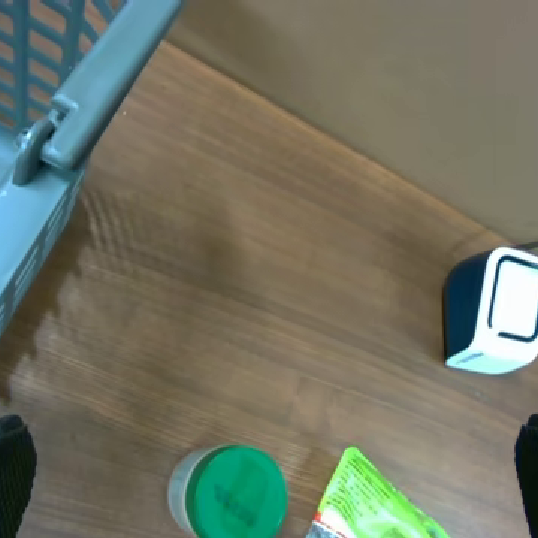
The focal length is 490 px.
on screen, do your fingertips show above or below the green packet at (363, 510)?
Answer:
above
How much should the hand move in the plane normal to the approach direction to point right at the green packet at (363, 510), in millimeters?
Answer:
right: 75 millimeters / down: 295 millimeters
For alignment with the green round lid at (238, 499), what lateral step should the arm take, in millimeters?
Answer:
left: 25 millimeters
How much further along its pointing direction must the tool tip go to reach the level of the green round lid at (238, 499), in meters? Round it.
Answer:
0.15 meters
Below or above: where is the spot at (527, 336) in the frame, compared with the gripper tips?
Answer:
above
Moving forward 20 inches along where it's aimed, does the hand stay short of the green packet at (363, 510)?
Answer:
no
